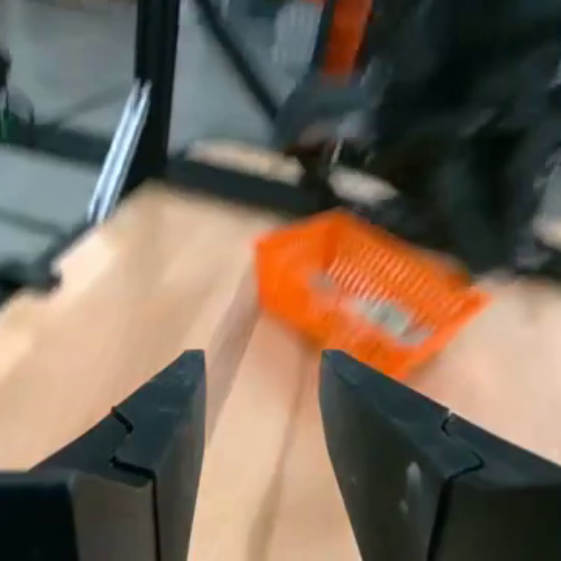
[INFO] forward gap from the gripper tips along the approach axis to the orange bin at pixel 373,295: 30.4 centimetres
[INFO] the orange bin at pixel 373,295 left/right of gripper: right
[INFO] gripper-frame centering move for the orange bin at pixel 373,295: right 12.6 centimetres and down 10.4 centimetres
